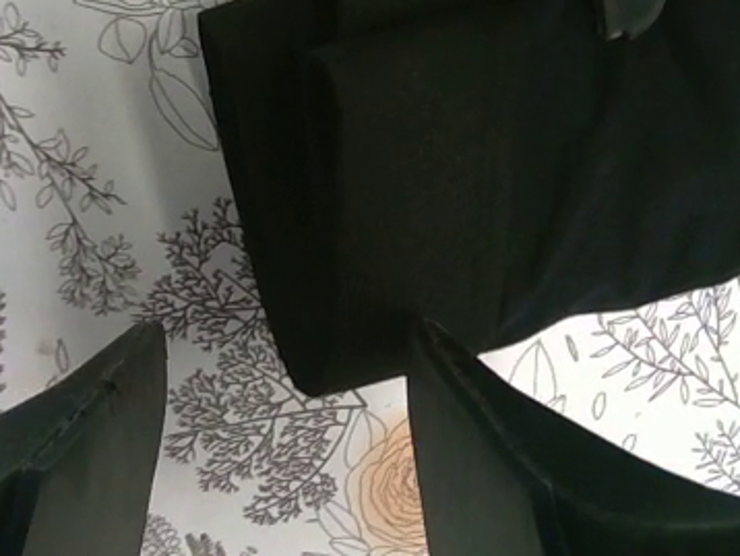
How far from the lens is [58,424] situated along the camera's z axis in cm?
9.2

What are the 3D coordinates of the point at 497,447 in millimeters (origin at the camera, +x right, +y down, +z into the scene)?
(13, 18, 90)

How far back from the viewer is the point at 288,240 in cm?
16.4

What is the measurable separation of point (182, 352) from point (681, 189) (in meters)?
0.114

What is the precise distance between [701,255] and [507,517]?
12.8cm

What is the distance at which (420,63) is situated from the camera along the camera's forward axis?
0.130 m

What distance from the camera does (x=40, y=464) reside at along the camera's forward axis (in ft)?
0.263

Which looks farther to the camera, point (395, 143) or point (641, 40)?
point (641, 40)

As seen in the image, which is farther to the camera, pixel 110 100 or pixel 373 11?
pixel 110 100

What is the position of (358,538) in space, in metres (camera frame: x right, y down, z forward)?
(-0.003, 0.066, 0.209)

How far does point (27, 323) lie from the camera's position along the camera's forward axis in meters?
0.171

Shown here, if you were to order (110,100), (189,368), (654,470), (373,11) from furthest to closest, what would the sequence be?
(189,368) > (110,100) > (373,11) > (654,470)

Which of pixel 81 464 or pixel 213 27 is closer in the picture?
pixel 81 464

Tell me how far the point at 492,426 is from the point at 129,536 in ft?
0.189

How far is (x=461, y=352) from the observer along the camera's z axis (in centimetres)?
12.7

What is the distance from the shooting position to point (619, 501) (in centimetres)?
7.3

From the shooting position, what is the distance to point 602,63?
169 mm

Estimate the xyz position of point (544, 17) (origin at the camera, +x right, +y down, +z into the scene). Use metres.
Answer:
(0.032, -0.049, 0.152)

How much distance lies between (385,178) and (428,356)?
3.0 cm

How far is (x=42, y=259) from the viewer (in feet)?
0.549

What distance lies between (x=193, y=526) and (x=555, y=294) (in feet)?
0.332

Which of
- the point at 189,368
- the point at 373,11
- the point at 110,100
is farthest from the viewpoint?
the point at 189,368

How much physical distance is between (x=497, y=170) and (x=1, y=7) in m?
0.101
